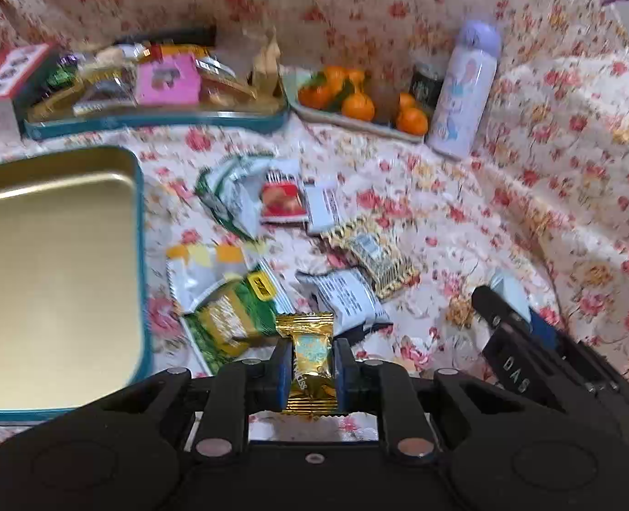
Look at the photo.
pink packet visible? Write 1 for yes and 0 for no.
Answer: 1
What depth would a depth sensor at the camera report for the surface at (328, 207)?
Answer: 11.0 inches.
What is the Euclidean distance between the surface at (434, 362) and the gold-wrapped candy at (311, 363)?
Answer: 5.4 inches.
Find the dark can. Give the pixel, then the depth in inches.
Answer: (427, 83), 16.4 inches
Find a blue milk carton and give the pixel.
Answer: No blue milk carton in view.
